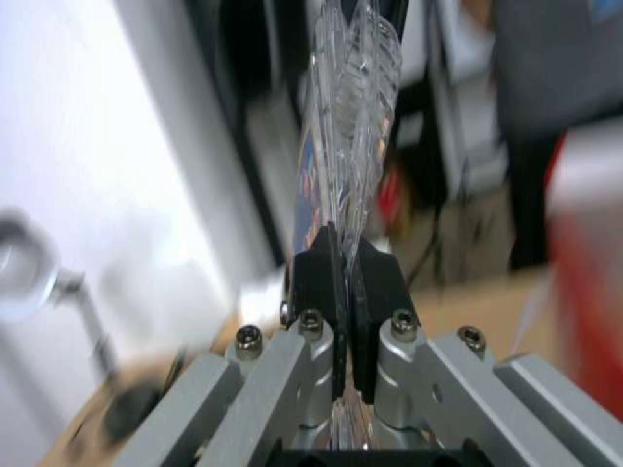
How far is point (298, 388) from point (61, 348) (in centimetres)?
129.7

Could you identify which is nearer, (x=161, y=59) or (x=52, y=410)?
(x=161, y=59)

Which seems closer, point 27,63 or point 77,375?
point 27,63

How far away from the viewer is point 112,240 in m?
0.83

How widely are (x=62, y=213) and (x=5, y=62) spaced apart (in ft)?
0.93

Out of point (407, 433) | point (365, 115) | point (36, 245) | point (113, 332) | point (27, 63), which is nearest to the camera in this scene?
point (407, 433)

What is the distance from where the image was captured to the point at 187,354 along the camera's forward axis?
861mm

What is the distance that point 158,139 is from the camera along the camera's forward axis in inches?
27.64

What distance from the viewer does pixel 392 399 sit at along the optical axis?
9.3 centimetres

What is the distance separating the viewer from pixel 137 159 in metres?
0.73

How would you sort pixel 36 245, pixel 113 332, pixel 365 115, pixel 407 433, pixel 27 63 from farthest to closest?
pixel 113 332 > pixel 27 63 > pixel 36 245 > pixel 365 115 > pixel 407 433

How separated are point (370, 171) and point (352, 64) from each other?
0.141 feet

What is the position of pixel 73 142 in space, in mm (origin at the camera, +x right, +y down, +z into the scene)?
(-580, -165, 743)

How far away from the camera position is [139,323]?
91.2 cm

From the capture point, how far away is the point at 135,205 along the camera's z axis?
2.547 ft

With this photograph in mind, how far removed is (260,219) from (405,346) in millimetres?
835

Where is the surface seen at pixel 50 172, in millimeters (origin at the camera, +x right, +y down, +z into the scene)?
(-673, -117, 788)

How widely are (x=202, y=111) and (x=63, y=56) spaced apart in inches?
11.59

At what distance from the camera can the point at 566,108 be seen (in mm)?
756

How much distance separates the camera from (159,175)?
2.407ft

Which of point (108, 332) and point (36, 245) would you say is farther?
point (108, 332)

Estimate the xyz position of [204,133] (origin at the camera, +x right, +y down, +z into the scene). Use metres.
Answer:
(-0.285, -0.194, 0.809)

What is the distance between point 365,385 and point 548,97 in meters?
0.90
